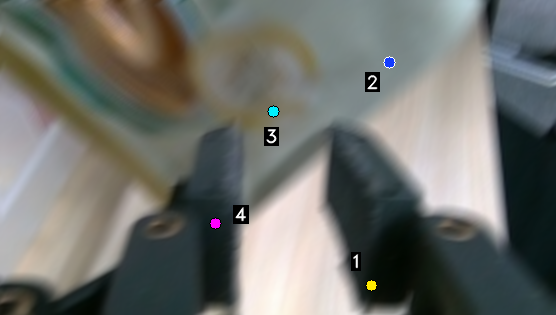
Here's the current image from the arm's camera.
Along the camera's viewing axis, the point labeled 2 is thirteen centimetres out.
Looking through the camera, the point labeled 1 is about eight centimetres away.
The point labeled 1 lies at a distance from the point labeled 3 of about seven centimetres.
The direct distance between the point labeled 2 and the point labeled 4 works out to eight centimetres.
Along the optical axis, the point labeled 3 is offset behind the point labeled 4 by six centimetres.
